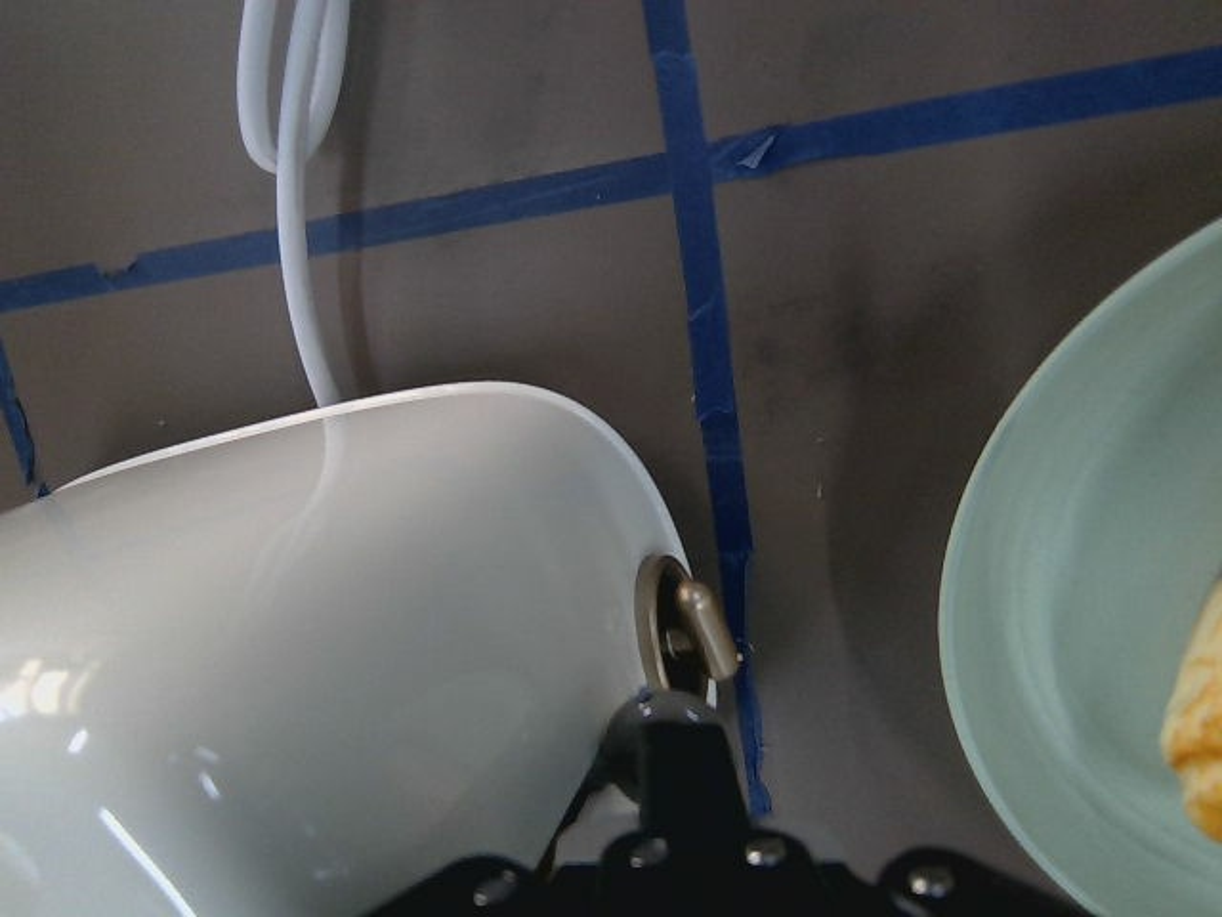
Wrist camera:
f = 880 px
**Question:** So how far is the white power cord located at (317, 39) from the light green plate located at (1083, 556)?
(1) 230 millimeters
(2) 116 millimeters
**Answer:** 1

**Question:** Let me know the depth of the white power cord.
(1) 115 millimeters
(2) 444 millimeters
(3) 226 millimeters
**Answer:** 3

